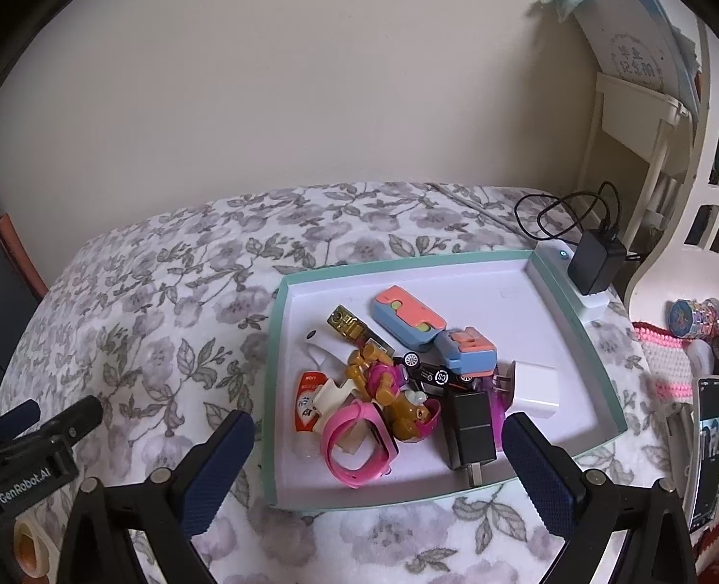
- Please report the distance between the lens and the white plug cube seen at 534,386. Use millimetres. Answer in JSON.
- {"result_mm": 193}
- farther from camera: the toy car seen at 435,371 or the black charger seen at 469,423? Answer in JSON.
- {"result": "toy car"}
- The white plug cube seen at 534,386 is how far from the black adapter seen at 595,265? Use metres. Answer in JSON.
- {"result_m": 0.146}
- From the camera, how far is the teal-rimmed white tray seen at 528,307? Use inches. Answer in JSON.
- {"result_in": 11.1}
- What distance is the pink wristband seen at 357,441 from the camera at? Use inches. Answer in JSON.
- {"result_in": 7.2}
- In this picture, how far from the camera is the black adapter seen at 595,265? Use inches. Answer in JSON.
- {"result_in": 8.9}
